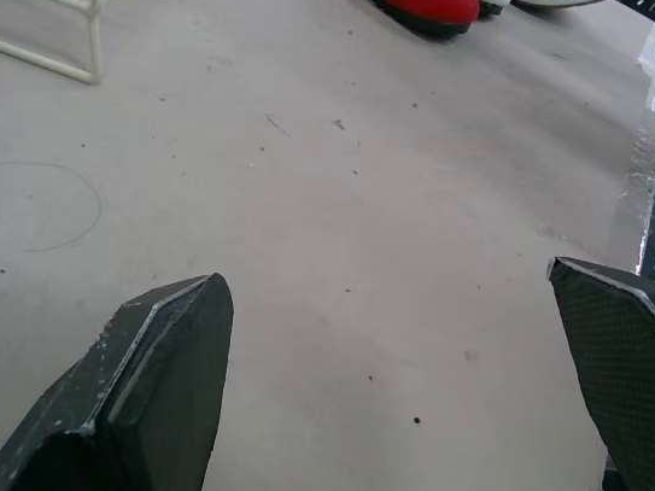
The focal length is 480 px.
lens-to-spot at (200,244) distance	17cm
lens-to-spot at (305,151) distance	23cm
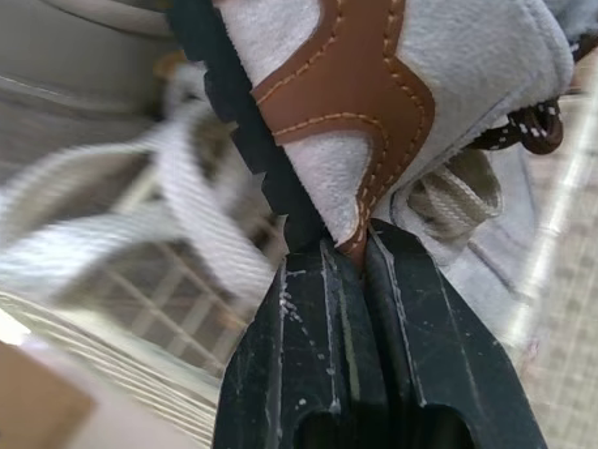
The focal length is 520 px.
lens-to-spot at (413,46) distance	7cm
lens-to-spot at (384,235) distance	9cm
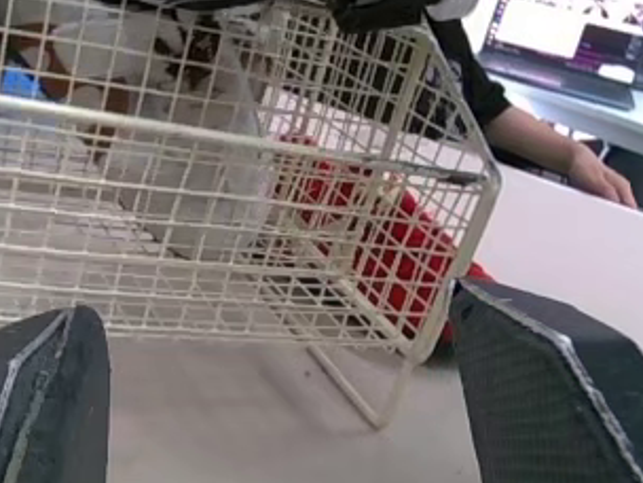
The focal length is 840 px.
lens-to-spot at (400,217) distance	38cm
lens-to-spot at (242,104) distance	35cm
